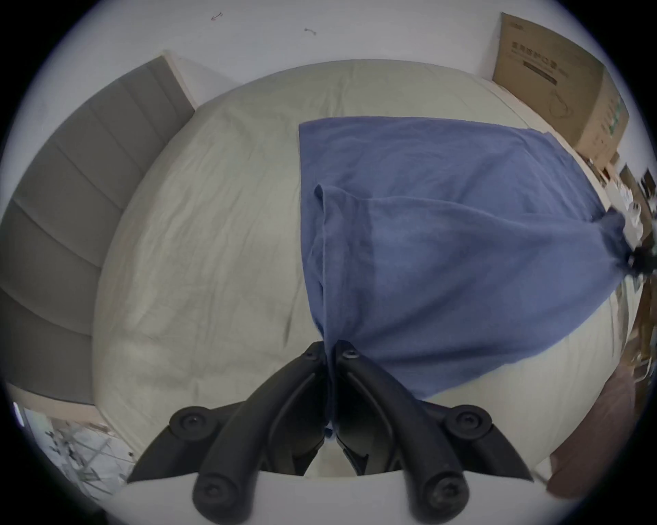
- how far away is pixel (292, 242) from the camera in this shot
1) 179 millimeters
2) 316 millimeters
- 1
- Find the depth of pixel (412, 102).
1) 278 millimeters
2) 586 millimeters
- 1
- In this picture, how far from the camera is pixel (311, 298)?
1) 505 millimeters
2) 912 millimeters
3) 280 millimeters
4) 155 millimeters
- 4
- How far is it from pixel (255, 196) over to pixel (412, 102)?
1) 1300 millimeters
2) 685 millimeters
3) 361 millimeters
4) 190 millimeters
- 3
- Please compute the straight-line distance between pixel (288, 305) and pixel (292, 242).
1) 59 millimeters
2) 36 millimeters
3) 95 millimeters
4) 22 millimeters
- 1
- How far apart, point to point, are pixel (382, 264) and pixel (311, 298)?
1) 8 millimeters
2) 16 millimeters
3) 65 millimeters
4) 32 millimeters
- 3
- In this picture, how far from the camera is pixel (382, 264)?
1) 107 millimeters
2) 158 millimeters
- 2
